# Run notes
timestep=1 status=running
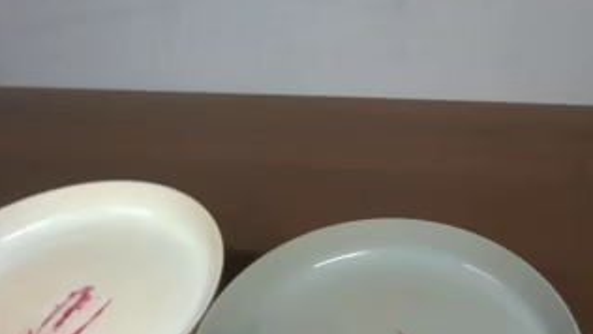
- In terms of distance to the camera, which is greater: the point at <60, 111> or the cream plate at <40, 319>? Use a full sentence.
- As for the point at <60, 111> and the cream plate at <40, 319>, the farther away is the point at <60, 111>.
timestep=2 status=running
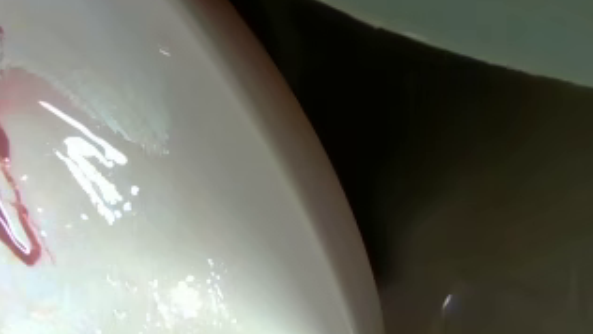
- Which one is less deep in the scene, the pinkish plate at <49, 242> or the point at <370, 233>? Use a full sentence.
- Of the point at <370, 233> and the pinkish plate at <49, 242>, the one nearer the lens is the point at <370, 233>.
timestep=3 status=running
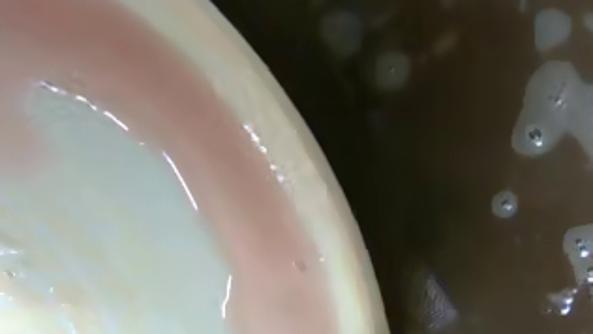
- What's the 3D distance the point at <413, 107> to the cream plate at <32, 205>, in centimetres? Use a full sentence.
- Measured point to point, the point at <413, 107> and the cream plate at <32, 205> are 6.8 cm apart.
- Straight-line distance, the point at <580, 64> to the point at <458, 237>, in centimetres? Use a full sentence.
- Measured in 3D, the distance from the point at <580, 64> to the point at <458, 237> is 3.3 cm.
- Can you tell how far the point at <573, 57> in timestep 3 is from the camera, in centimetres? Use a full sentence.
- By my estimate, the point at <573, 57> in timestep 3 is 8.9 cm from the camera.
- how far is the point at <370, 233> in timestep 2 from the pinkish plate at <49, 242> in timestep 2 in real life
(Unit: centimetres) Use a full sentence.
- The distance separating the pinkish plate at <49, 242> in timestep 2 and the point at <370, 233> in timestep 2 is roughly 7.3 cm.
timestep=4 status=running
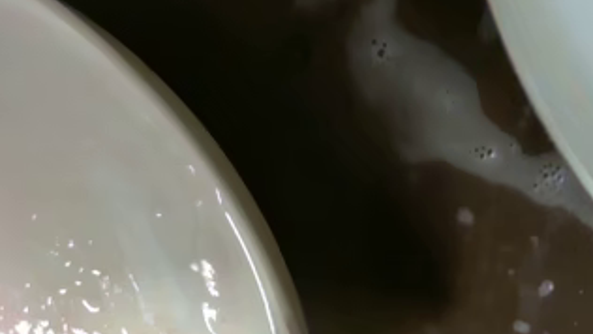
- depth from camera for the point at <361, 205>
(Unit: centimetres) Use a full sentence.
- The point at <361, 205> has a depth from the camera of 11.3 cm.
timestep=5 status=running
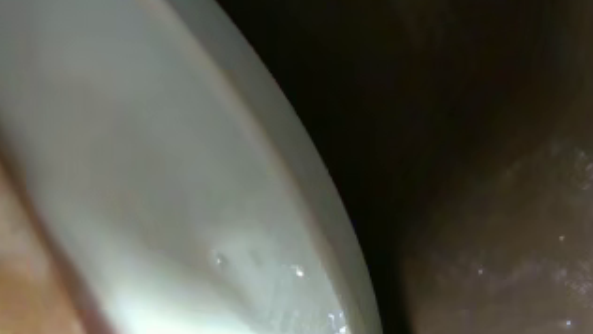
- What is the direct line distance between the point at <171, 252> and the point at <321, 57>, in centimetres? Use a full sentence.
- The Euclidean distance from the point at <171, 252> to the point at <321, 57> measures 4.9 cm.
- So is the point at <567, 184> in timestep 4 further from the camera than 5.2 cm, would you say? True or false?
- True
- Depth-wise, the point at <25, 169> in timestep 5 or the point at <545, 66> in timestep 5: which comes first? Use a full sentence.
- Between the point at <545, 66> in timestep 5 and the point at <25, 169> in timestep 5, the nearer to the camera turns out to be the point at <545, 66> in timestep 5.
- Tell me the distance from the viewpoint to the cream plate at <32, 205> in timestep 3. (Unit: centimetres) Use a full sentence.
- The z-distance from the camera to the cream plate at <32, 205> in timestep 3 is 11.3 cm.
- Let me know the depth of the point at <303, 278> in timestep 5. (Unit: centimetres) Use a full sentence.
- The scene depth at the point at <303, 278> in timestep 5 is 9.8 cm.
